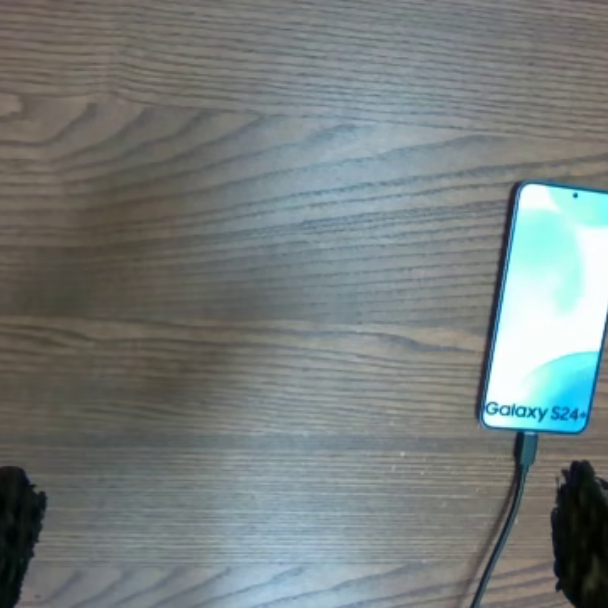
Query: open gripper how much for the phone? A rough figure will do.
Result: about 7 centimetres
